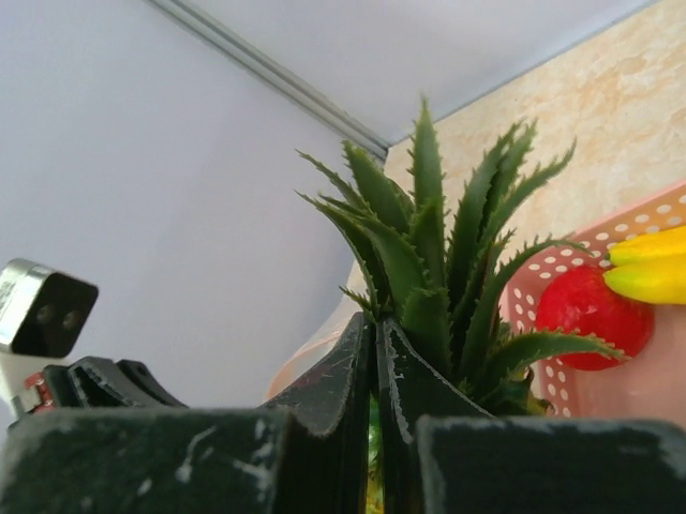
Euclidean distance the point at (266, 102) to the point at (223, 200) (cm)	19.9
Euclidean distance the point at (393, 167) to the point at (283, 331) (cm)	34.3
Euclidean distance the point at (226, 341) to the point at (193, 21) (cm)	50.4
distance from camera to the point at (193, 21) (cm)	75.4
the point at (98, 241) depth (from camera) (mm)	656
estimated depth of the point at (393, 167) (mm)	825
